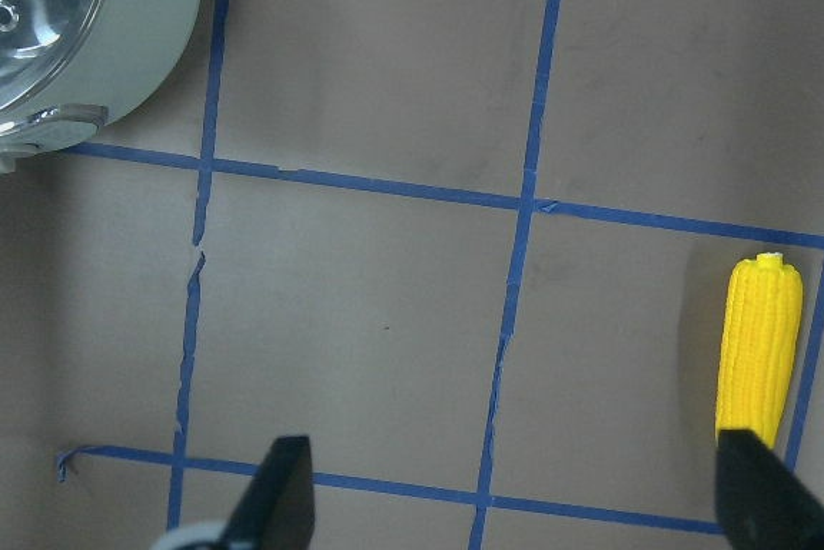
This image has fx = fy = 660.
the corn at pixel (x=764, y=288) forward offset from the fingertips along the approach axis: 0.303 m.
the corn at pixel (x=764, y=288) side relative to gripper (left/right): Right.
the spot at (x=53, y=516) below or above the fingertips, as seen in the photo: Below.
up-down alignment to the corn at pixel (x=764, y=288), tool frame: 0.029 m down.
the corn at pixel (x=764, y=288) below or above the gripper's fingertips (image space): Above.
